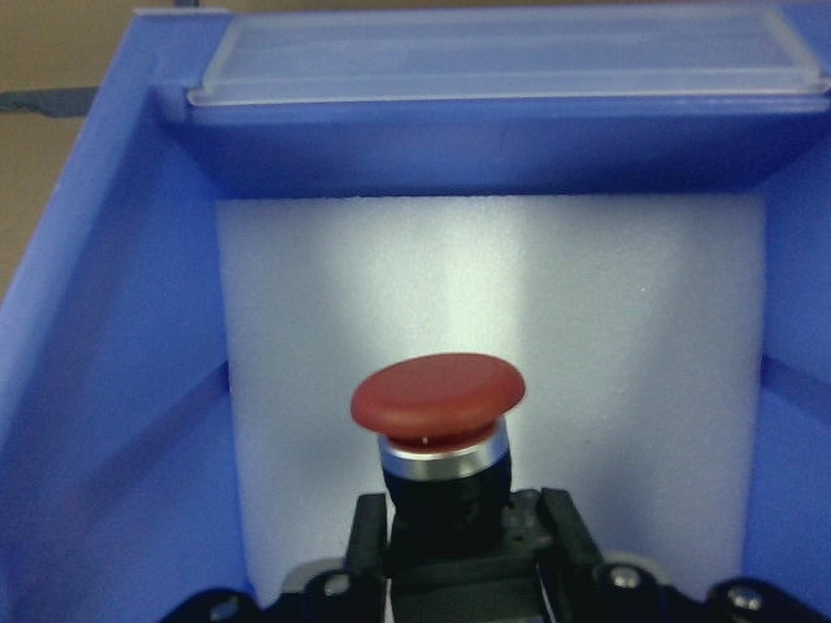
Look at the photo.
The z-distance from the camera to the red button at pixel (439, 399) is 136 millimeters.
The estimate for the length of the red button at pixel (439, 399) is 41 millimeters.
